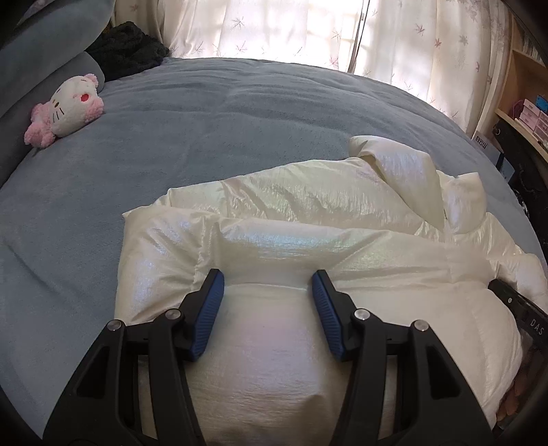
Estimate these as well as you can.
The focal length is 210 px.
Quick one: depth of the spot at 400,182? 187 mm
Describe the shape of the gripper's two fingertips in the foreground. They are long and narrow, with rounded tips.
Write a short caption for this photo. A black gripper reaches toward a shiny, cream-white garment in a bedroom.
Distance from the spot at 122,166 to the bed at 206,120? 161 mm
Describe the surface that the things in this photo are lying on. They are lying on a bed with a plain blue-grey cover.
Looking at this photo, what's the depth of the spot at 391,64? 847 mm
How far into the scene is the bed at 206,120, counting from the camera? 323 mm
